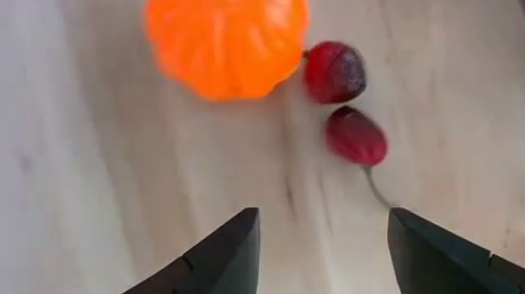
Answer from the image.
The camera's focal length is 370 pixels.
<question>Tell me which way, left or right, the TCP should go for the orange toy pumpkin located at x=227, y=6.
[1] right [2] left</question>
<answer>2</answer>
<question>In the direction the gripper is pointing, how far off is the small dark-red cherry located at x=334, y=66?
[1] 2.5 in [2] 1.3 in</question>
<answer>2</answer>
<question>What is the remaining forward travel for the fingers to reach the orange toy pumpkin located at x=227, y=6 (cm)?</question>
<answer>1.7 cm.</answer>
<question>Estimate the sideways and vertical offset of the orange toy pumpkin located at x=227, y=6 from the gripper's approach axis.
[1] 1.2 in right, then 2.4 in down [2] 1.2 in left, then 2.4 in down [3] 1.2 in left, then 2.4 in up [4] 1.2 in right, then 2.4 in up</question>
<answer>3</answer>
